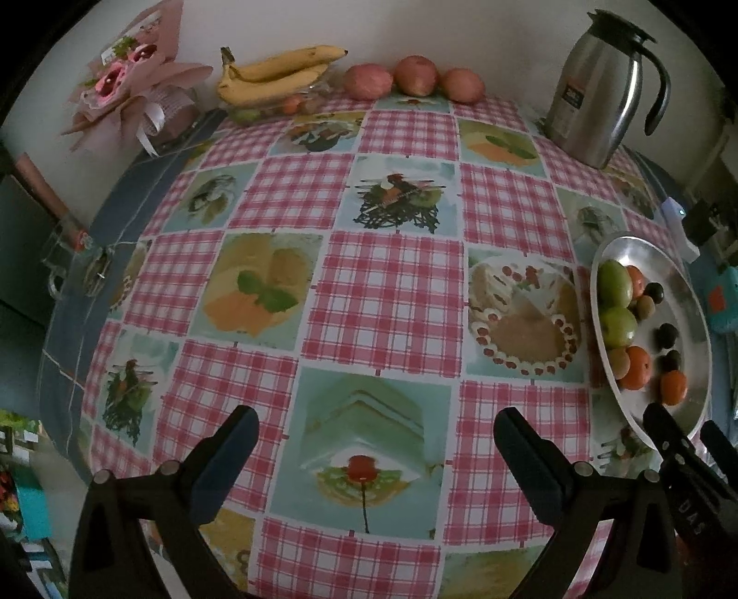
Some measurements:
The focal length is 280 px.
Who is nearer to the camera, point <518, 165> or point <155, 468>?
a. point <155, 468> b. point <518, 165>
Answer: a. point <155, 468>
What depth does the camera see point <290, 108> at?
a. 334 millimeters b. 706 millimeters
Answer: a. 334 millimeters
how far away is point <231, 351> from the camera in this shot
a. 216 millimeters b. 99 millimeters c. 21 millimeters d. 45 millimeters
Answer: a. 216 millimeters
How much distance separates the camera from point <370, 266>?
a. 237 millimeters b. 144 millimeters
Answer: a. 237 millimeters
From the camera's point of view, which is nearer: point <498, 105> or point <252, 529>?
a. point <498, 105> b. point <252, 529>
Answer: b. point <252, 529>
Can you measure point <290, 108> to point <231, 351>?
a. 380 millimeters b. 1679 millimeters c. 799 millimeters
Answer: a. 380 millimeters
